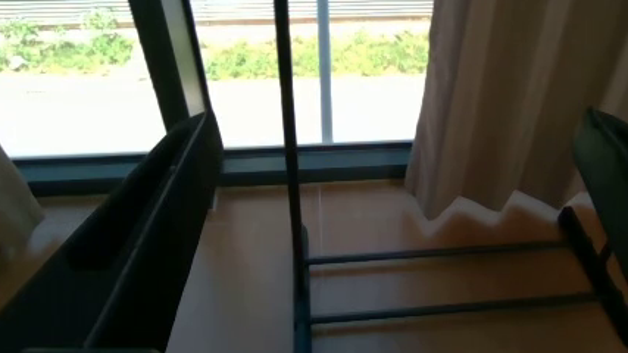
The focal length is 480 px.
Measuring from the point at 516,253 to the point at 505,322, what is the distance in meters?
0.219

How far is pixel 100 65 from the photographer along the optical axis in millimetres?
1309

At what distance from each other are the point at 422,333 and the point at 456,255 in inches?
9.87

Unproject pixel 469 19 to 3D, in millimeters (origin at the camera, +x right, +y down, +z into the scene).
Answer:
(321, -323, 951)

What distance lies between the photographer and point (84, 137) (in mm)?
1481

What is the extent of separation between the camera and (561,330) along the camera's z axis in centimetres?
112.4

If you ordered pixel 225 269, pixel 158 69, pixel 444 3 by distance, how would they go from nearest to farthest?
pixel 444 3, pixel 158 69, pixel 225 269

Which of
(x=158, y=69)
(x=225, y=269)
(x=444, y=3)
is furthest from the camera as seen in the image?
(x=225, y=269)

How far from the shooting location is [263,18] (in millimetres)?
1236

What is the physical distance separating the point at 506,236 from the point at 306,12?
82.7 centimetres

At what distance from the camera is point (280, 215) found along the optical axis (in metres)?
1.426

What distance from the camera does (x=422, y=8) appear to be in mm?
1213

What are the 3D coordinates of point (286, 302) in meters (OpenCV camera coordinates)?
(-0.065, 0.308, 1.223)

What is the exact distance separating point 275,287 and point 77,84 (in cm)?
76.0

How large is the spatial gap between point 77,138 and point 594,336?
149.5 cm

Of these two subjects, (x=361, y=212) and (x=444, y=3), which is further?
(x=361, y=212)

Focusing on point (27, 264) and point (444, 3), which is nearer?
point (444, 3)

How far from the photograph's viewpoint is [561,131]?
1.189m

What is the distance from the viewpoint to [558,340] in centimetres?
110.7

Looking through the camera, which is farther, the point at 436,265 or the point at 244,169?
the point at 244,169

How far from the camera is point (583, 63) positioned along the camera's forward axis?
1.050m

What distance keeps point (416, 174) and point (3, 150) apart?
1021 millimetres

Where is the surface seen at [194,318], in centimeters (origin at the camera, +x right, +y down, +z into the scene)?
(-28.0, 33.6, 120.8)
